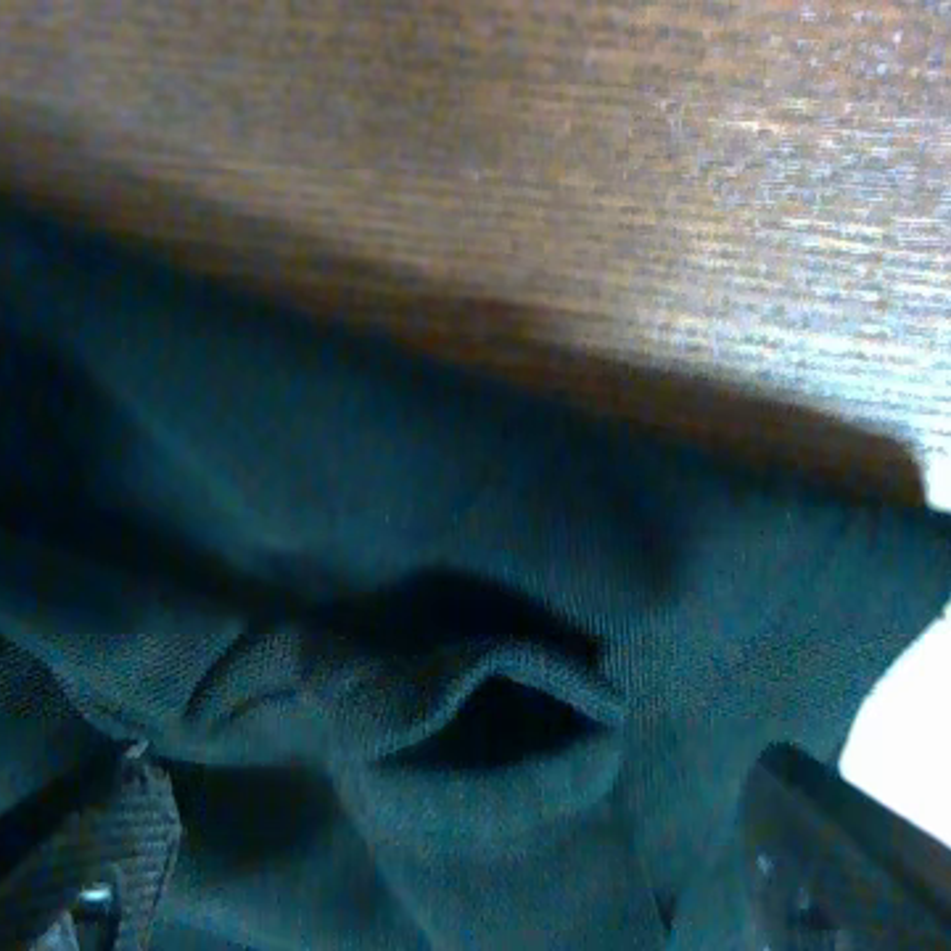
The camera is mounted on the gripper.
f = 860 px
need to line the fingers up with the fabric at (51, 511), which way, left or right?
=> left
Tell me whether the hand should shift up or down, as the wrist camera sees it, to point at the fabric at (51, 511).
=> up
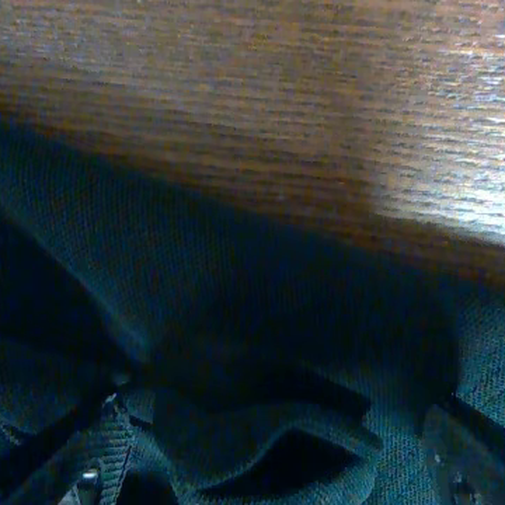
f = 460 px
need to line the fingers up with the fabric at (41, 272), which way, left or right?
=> left
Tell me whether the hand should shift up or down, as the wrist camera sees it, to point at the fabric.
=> up
